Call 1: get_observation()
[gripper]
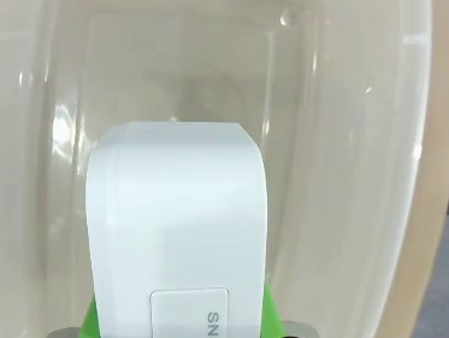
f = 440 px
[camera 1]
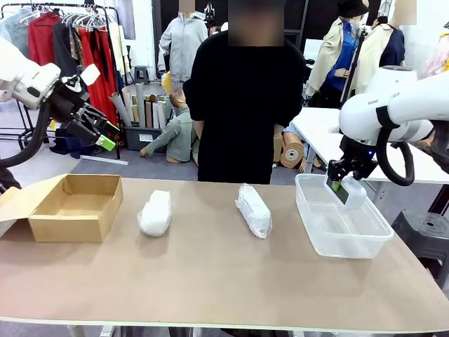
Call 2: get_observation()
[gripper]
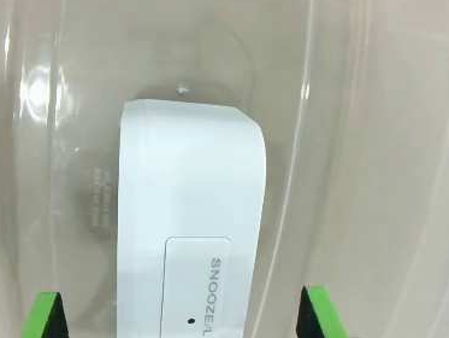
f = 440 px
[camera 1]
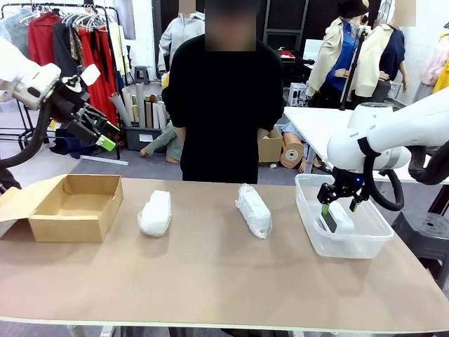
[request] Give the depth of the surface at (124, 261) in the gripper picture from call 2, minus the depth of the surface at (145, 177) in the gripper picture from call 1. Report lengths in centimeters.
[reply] 3.1 cm
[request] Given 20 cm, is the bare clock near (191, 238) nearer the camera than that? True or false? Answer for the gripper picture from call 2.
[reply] true
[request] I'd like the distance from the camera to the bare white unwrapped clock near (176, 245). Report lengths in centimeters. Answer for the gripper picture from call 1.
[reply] 11.2 cm
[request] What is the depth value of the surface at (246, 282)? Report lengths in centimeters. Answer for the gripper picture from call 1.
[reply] 11.7 cm
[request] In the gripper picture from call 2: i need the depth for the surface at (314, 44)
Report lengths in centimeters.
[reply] 20.0 cm
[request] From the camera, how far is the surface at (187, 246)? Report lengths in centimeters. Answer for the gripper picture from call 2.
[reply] 14.1 cm
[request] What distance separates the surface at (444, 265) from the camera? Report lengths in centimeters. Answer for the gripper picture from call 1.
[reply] 137.5 cm
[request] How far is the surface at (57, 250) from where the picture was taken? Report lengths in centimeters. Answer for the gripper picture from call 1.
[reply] 28.3 cm
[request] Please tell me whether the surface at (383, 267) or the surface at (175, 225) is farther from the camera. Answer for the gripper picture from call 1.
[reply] the surface at (383, 267)
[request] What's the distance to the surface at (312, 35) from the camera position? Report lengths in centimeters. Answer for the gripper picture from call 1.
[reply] 26.8 cm
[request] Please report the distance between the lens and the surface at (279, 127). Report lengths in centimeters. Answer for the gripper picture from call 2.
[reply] 21.0 cm
